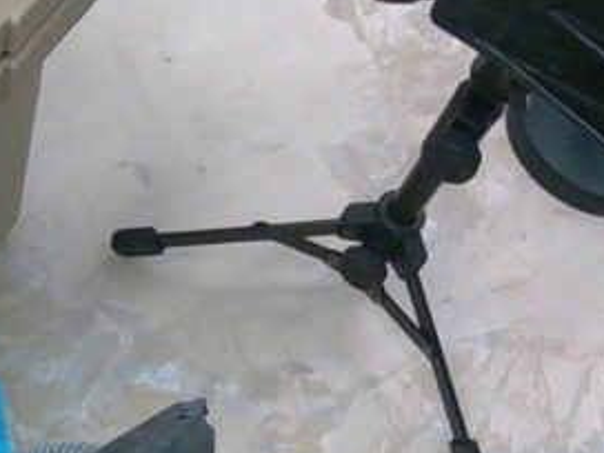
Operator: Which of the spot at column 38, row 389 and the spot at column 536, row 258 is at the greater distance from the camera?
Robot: spot at column 536, row 258
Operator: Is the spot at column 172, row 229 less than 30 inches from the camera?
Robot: yes
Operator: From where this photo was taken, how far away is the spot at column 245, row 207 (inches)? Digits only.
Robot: 19.5
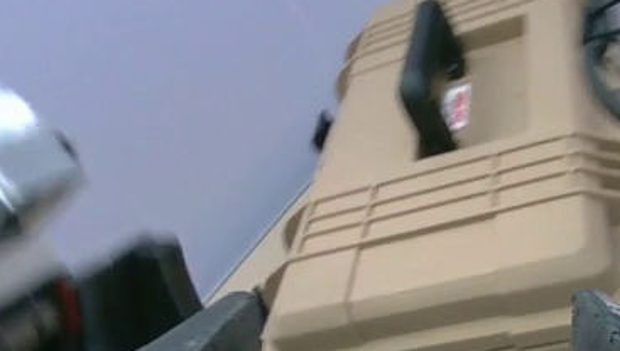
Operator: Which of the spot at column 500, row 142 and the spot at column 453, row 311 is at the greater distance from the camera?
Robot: spot at column 500, row 142
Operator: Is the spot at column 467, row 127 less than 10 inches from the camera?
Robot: no
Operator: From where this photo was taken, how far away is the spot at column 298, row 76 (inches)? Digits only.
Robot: 40.4
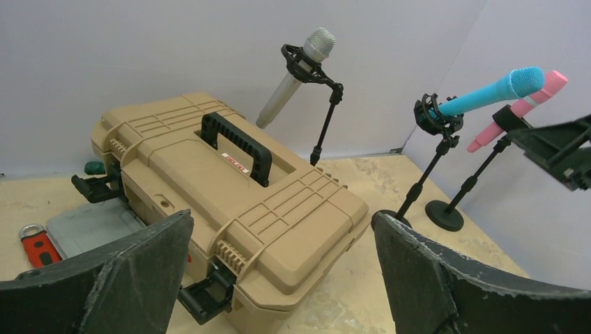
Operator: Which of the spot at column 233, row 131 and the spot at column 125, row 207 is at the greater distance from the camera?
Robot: spot at column 125, row 207
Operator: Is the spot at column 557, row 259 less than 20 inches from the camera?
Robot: no
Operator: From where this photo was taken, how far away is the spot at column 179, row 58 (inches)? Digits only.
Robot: 23.5
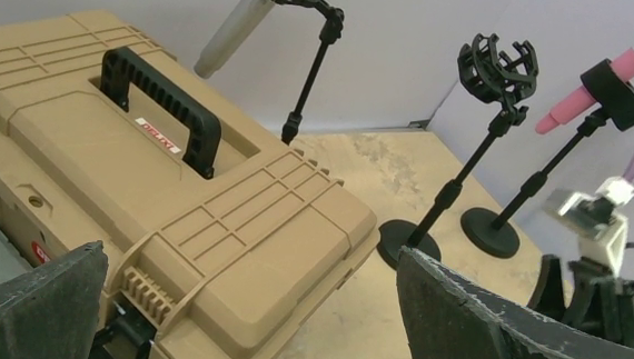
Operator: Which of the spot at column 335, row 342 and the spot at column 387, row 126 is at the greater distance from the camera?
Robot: spot at column 387, row 126
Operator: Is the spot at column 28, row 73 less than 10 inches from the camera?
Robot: no
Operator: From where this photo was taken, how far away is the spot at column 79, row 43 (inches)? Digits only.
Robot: 19.0
